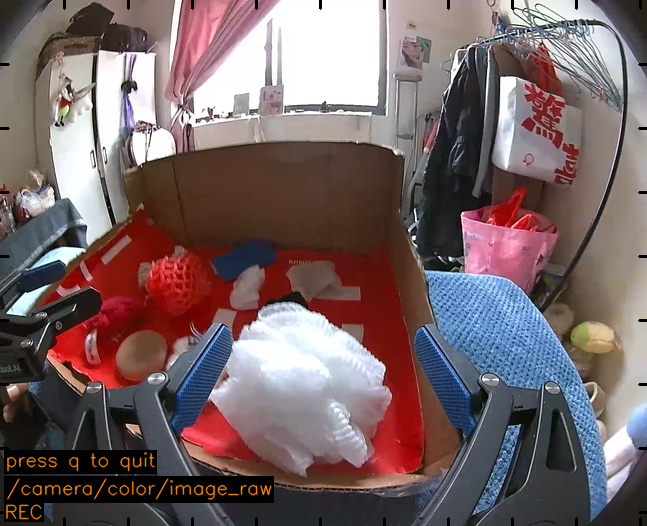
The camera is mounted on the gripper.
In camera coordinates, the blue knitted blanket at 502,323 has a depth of 21 cm.
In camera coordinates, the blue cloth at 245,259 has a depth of 29 cm.
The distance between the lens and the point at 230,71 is 145 cm.
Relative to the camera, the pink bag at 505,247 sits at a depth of 56 cm.
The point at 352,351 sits 12 cm from the camera.
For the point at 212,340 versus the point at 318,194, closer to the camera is the point at 212,340.
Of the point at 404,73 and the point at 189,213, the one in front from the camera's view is the point at 189,213.
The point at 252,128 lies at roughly 161 cm from the camera.
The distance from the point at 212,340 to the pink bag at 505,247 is 73 cm.
